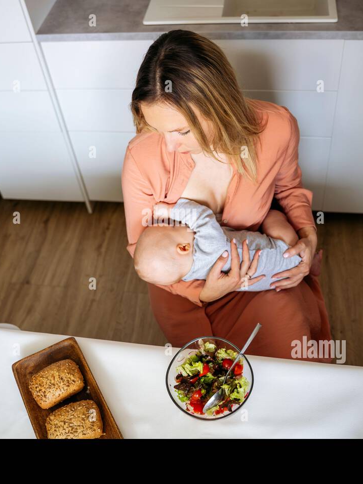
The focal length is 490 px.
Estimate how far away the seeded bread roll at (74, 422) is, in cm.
102.4
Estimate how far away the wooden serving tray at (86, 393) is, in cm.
109.4
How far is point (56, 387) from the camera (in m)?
1.072
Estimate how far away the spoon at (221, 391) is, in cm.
100.6
